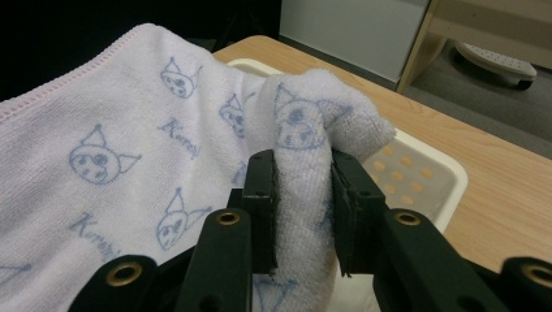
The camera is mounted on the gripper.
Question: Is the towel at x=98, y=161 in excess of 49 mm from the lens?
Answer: Yes.

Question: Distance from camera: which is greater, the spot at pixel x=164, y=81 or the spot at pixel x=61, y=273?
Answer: spot at pixel x=164, y=81

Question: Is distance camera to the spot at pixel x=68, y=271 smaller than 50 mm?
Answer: No.

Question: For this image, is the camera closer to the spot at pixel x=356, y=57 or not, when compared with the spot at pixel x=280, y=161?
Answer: No.

